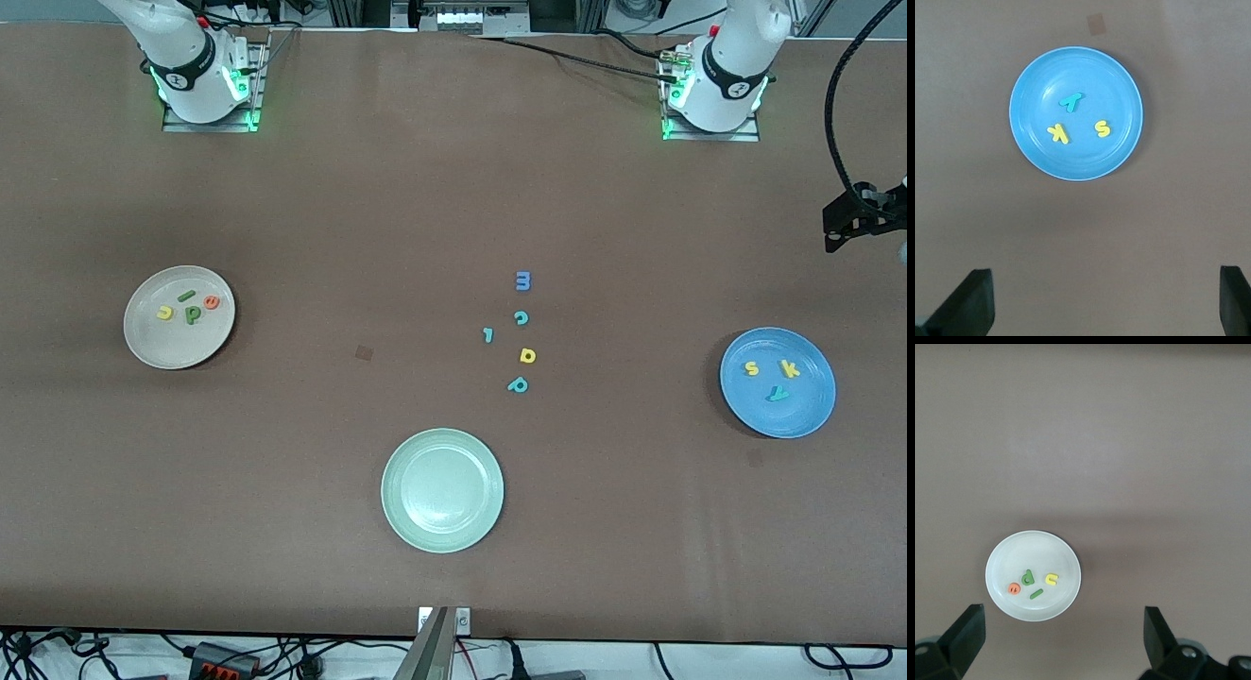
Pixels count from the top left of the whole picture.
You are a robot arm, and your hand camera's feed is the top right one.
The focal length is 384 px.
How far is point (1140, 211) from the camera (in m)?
0.604
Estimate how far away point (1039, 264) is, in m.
0.624
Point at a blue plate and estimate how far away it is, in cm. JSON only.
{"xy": [1110, 86], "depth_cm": 57.3}
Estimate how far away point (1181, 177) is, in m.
0.593
